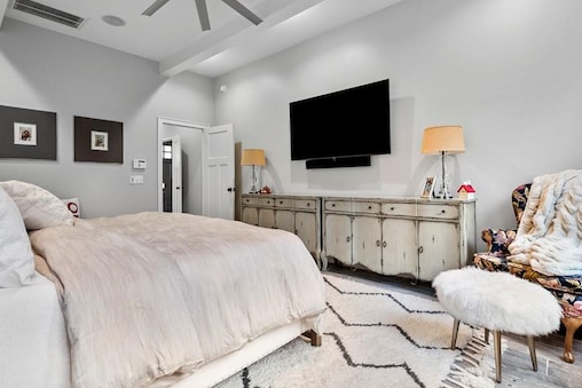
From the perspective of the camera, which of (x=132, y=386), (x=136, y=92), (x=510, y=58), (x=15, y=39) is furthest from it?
(x=136, y=92)

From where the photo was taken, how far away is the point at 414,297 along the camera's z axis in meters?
2.84

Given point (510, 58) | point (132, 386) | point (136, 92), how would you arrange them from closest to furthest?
point (132, 386), point (510, 58), point (136, 92)

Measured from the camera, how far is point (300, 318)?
6.01ft

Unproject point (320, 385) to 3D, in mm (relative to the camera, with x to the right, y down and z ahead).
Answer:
(146, 972, 1621)

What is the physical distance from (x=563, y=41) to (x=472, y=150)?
1.06m

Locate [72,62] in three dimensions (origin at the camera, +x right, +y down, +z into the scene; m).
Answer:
(-2.80, -1.69, 3.81)

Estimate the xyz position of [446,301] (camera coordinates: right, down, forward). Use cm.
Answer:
(88, 61, 180)

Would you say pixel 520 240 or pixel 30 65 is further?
pixel 30 65

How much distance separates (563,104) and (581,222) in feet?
3.28

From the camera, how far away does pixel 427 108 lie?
319 centimetres

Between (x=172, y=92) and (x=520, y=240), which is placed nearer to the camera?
(x=520, y=240)

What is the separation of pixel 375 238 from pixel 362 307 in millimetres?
811

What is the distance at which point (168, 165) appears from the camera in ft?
22.0

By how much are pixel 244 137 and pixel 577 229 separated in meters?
4.15

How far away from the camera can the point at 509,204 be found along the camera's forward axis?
2774mm

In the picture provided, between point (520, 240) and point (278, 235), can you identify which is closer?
point (278, 235)

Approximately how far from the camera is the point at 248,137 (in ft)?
16.4

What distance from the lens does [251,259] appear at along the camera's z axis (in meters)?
1.65

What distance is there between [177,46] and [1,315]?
4075mm

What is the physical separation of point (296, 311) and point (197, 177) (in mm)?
4600

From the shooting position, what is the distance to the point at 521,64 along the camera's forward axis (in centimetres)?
266

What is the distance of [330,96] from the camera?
3811 millimetres
